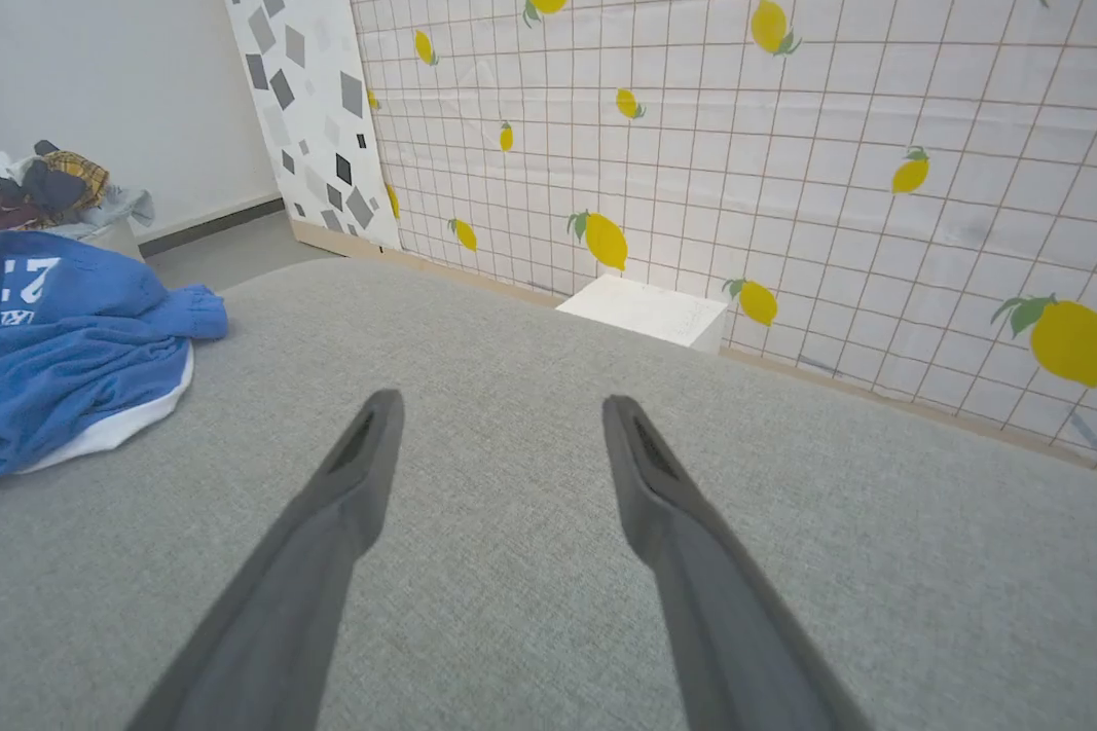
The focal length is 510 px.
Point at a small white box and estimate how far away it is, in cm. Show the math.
Position in the image: (649, 305)
Endpoints: (576, 293), (722, 329)
Apparent size = √((722 − 576)² + (329 − 293)²) = 150 px
Physical size ≈ 23.0 cm
Distance = focal length × physical size ÷ apparent size = 510 × 23.0 ÷ 150 = 78.2 cm
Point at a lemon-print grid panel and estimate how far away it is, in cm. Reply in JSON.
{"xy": [753, 166], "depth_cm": 65.4}
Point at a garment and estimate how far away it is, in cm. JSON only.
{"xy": [43, 352], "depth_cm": 26.3}
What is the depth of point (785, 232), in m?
0.665
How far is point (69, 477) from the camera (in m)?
0.255
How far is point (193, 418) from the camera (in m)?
0.286
